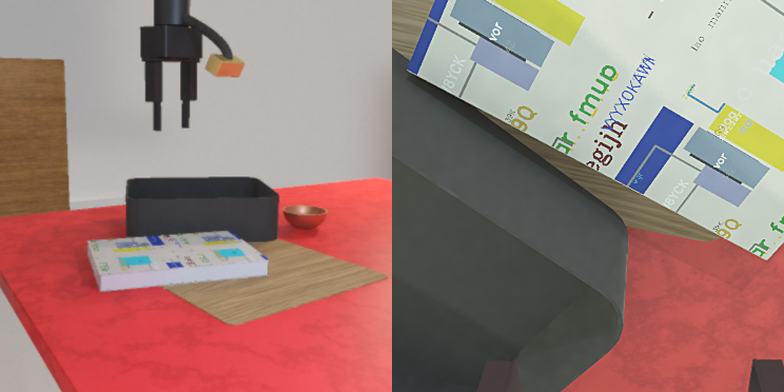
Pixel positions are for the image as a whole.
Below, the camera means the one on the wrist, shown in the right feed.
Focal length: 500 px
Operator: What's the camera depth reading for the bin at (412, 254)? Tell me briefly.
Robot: Depth: 37.9 centimeters.
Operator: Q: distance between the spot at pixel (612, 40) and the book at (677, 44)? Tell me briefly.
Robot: They're about 3.4 centimeters apart.
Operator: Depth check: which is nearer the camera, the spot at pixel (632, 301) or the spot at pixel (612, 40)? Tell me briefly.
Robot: The nearer one is the spot at pixel (612, 40).
